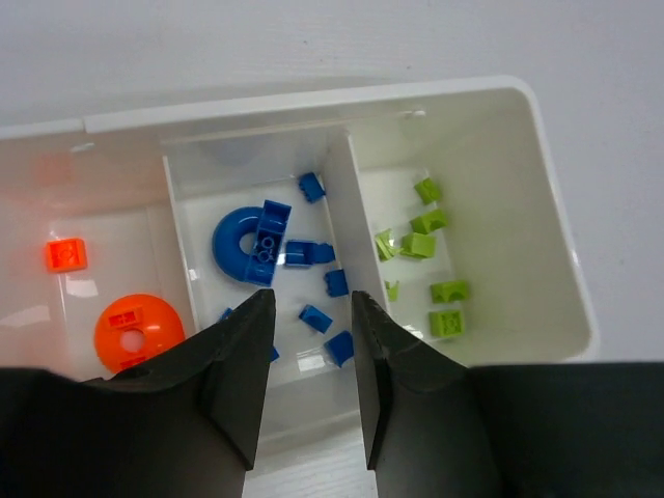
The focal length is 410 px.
Prompt: If the gripper swept sideways toward the small orange brick at column 65, row 254, which of its sides, left or right, would the gripper reach first, as seen from the camera?
Response: Right

Prompt: If the small orange brick at column 65, row 254 were mistakenly moved to exactly where the blue brick at column 312, row 315 is, would it shift to the right or left?
Response: Right

